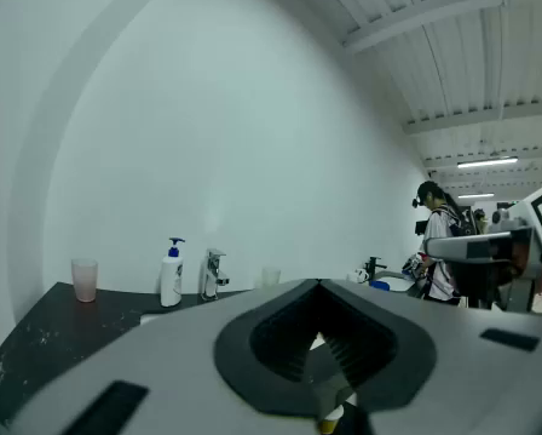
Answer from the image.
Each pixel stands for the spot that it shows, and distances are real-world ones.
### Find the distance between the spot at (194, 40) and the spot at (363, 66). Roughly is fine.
roughly 169cm

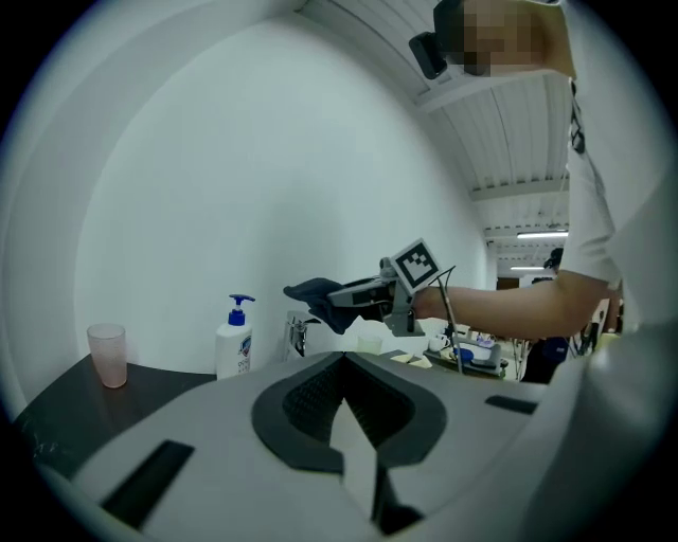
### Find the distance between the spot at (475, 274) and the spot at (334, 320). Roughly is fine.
roughly 243cm

